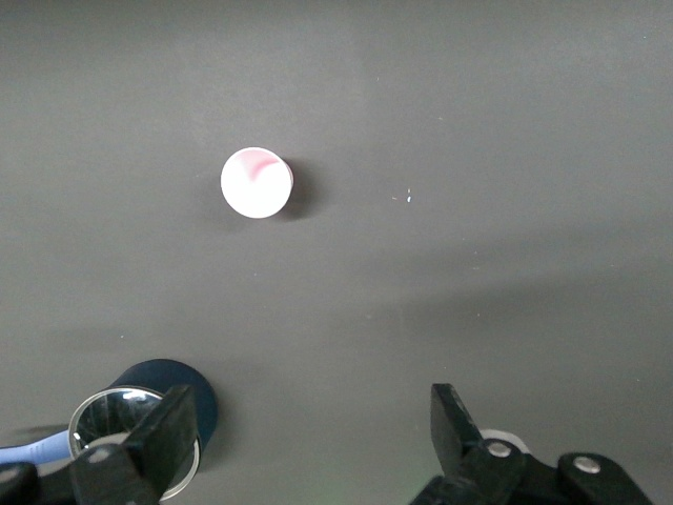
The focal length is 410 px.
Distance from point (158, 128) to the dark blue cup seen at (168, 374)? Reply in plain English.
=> Somewhere around 32.7 centimeters.
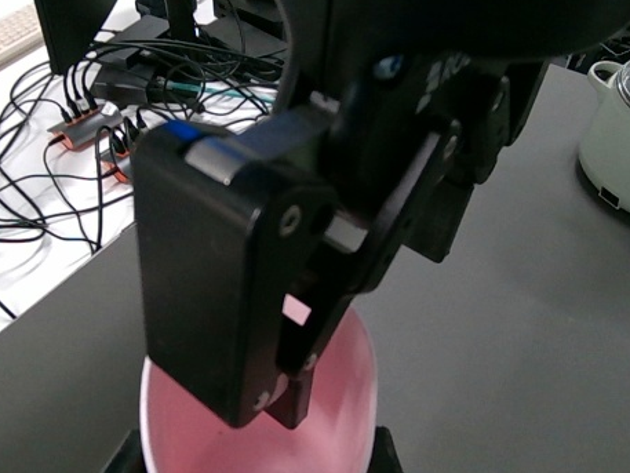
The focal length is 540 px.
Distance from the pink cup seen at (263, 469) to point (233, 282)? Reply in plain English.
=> Somewhere around 12.4 centimeters.
